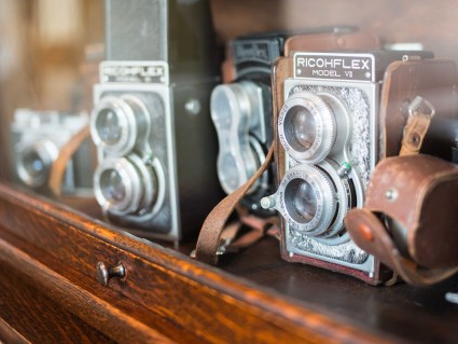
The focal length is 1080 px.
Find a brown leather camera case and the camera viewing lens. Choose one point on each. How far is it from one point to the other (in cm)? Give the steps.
Brown leather camera case: at (391, 139), depth ≈ 65.8 cm
Camera viewing lens: at (311, 125), depth ≈ 67.6 cm
Offset across the image ≈ 4.9 cm
Depth offset = 67.6 − 65.8 = 1.8 cm
Total distance = √(offset across the image² + depth offset²) = √(4.9² + 1.8²) = 5.2 cm
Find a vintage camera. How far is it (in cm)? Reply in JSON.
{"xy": [155, 114], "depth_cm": 78.4}
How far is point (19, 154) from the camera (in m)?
0.99
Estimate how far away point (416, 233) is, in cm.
60.2
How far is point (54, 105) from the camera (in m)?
1.04
